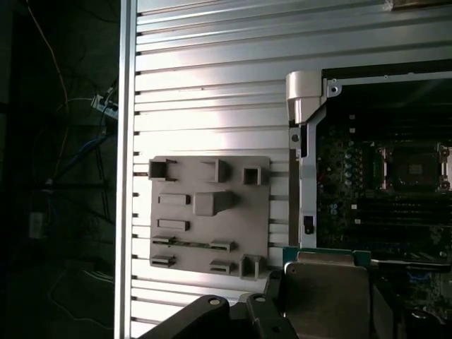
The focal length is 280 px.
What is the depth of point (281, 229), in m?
0.403
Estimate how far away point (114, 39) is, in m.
1.545
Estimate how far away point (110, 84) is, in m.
1.531
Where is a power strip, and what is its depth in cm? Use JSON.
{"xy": [96, 104], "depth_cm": 155.3}
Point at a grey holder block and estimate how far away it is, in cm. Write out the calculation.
Pixel: (209, 204)
Endpoints: (213, 192), (214, 214)
Span in the image = sqrt((214 - 213)**2 + (214 - 192)**2) = 22 px
Physical span ~ 2.5 cm
Depth = focal length * physical span / span in the image = 280 * 2.5 / 22 = 31.8 cm
